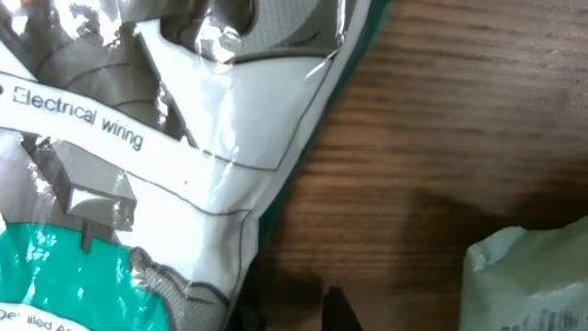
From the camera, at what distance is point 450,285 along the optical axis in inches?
4.03

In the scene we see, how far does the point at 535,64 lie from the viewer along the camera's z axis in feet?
0.27

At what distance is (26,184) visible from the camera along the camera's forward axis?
6.5 cm

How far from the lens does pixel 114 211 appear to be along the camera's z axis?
6.7 cm

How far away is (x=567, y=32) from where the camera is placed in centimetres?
8.0

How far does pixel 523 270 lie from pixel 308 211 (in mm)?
52

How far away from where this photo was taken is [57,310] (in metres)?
0.07

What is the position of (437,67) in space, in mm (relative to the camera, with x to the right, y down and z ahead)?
(30, -20, 79)

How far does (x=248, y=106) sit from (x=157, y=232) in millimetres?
28

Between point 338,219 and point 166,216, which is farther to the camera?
point 338,219

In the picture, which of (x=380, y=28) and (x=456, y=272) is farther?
(x=456, y=272)

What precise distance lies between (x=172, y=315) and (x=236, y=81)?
0.05m

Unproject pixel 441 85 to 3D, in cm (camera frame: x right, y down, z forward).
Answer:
(3.1, -1.7, 8.1)

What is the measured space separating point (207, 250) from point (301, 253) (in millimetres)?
28

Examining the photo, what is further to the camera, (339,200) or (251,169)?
(339,200)

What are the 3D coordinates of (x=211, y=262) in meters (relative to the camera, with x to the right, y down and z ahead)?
(-0.015, 0.018, 0.072)

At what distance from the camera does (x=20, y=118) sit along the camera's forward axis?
62mm

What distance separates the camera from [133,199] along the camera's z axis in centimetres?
6.6

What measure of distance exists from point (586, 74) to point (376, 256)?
6.3cm

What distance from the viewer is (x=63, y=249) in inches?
2.74
